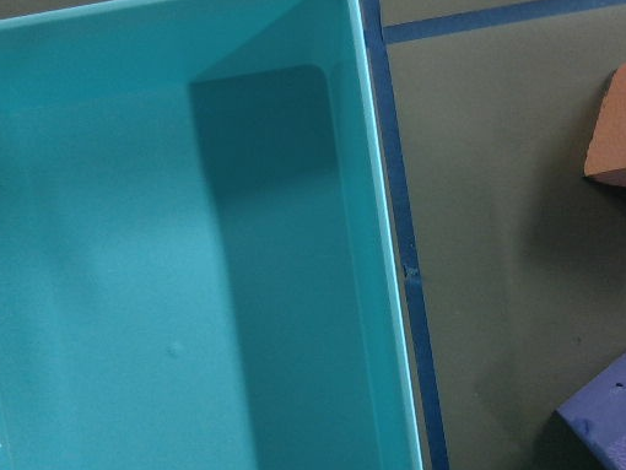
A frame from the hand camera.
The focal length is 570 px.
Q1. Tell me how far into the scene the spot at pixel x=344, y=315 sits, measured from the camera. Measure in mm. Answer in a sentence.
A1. Along the camera's viewing axis, the spot at pixel x=344, y=315 is 326 millimetres out.

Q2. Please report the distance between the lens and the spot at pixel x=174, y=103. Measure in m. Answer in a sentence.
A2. From the lens, the spot at pixel x=174, y=103 is about 0.324 metres away.

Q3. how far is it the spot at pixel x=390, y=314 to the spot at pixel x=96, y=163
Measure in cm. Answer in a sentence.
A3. The straight-line distance between the spot at pixel x=390, y=314 and the spot at pixel x=96, y=163 is 19.7 centimetres.

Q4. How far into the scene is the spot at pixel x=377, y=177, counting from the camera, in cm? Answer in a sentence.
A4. From where the picture was taken, the spot at pixel x=377, y=177 is about 22.3 centimetres away.

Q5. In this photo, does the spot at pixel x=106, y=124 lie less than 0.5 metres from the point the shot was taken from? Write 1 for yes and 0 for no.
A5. 1

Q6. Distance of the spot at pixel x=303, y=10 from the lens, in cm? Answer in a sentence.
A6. The spot at pixel x=303, y=10 has a depth from the camera of 25.2 centimetres.

